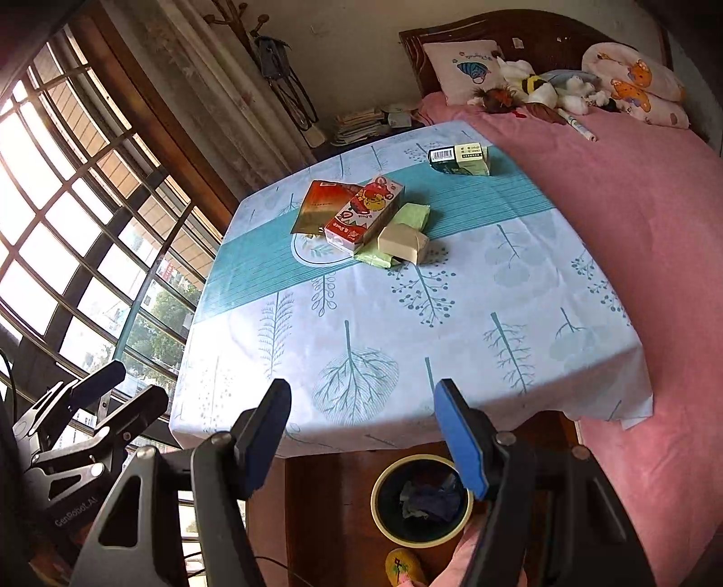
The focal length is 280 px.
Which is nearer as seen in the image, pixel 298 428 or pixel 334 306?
pixel 298 428

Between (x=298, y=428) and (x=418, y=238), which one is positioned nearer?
(x=298, y=428)

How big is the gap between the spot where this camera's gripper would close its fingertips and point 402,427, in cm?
15.1

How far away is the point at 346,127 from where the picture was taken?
109.3 centimetres

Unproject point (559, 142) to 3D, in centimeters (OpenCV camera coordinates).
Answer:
(62.5, -53.4, 58.5)

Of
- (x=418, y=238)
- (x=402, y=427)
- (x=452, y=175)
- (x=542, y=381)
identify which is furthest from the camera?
(x=452, y=175)

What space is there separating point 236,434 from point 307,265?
1.192ft

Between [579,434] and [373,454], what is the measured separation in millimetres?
643

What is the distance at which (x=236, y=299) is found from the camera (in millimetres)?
449

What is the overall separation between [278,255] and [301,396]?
10.72 inches

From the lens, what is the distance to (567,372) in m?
0.203

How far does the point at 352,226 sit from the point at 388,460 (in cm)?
76.3

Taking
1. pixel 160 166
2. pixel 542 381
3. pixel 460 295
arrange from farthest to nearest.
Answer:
pixel 160 166 > pixel 460 295 > pixel 542 381

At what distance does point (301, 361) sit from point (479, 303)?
0.711ft

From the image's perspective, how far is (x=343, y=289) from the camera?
1.194 feet

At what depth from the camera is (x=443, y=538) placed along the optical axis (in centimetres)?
44.2

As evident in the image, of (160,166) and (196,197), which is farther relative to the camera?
(196,197)

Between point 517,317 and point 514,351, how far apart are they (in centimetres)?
3.9

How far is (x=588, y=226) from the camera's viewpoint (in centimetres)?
41.2

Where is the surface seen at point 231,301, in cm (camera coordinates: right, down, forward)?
(-23.3, -1.6, 45.3)

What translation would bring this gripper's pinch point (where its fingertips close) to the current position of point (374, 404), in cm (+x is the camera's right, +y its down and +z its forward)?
(1.1, 5.6, 13.2)

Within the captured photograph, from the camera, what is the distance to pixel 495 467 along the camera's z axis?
6.5 cm

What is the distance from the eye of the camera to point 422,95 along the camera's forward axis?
1135 mm

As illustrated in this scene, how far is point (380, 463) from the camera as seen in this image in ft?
2.678

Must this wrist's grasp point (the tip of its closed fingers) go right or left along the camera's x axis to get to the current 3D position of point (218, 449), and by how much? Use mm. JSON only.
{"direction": "left", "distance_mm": 44}

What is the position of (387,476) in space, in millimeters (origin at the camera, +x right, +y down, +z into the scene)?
(58, 395, 574)

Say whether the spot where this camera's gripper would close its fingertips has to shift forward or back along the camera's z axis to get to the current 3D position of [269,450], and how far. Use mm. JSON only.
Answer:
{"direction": "back", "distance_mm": 43}
